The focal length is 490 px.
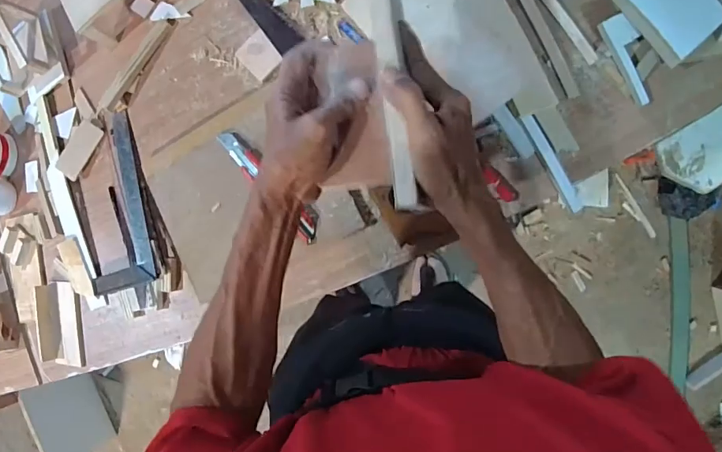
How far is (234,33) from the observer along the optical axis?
612 millimetres

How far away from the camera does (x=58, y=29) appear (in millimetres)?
654

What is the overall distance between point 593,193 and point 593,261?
204 millimetres

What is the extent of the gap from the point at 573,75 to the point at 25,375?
0.959m

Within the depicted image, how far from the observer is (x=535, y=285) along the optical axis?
1.208ft

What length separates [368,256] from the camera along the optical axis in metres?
0.589

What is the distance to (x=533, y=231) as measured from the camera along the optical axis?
4.214ft

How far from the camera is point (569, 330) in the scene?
36.6 centimetres

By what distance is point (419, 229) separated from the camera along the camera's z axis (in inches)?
22.34

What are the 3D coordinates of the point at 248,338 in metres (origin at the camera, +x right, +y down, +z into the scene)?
(-0.088, 0.091, 0.376)

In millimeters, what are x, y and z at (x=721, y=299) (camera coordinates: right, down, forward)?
(1162, 259, 1219)

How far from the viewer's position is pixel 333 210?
0.573 meters

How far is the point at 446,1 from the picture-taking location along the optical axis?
0.534 meters

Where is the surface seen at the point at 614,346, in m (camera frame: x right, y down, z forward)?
(0.766, 0.363, 1.277)
